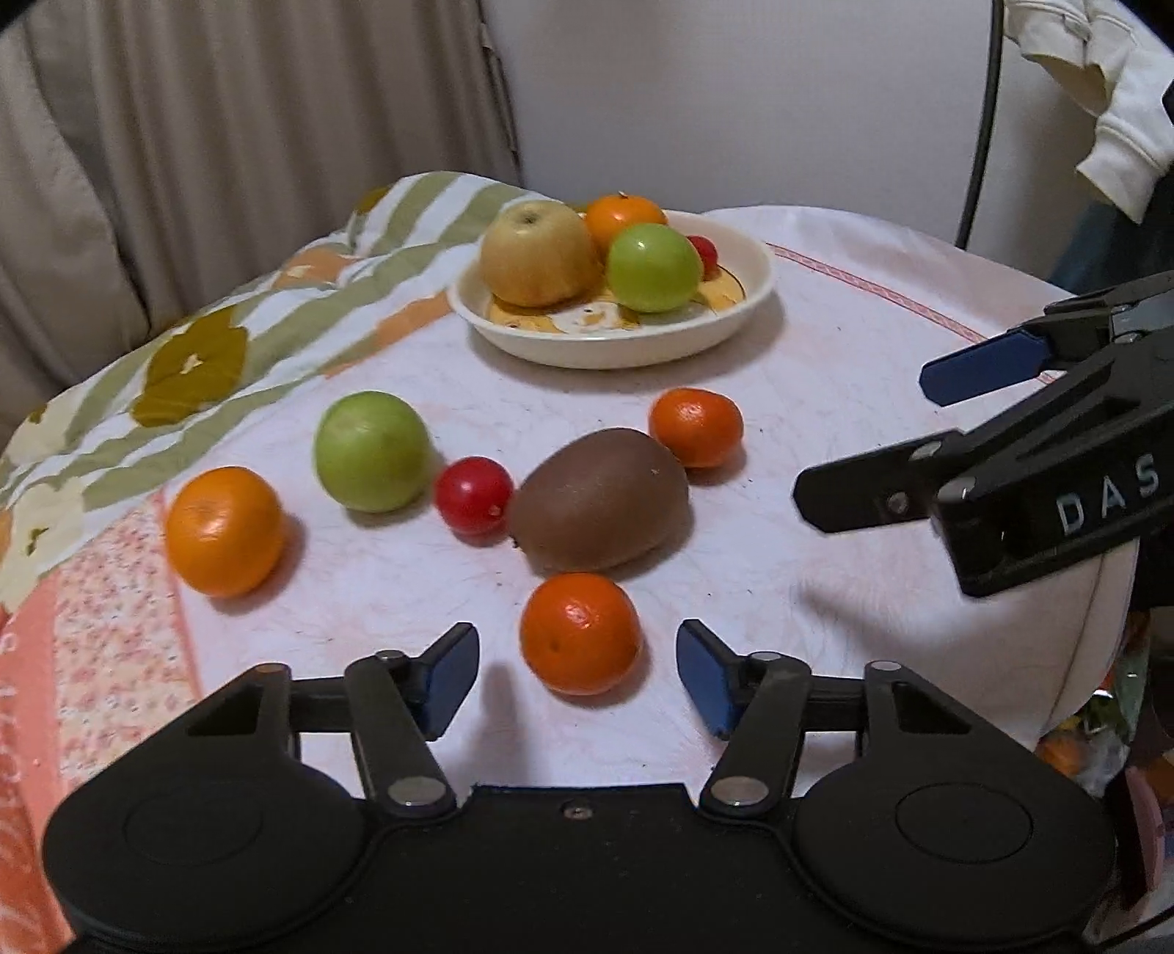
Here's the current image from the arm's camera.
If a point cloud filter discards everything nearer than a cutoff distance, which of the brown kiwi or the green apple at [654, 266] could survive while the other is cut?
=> the green apple
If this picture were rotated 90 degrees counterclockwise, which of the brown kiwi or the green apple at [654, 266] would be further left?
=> the green apple
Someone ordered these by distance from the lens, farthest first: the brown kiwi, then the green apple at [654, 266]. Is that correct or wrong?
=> wrong
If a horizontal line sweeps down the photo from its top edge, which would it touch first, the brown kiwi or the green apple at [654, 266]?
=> the green apple
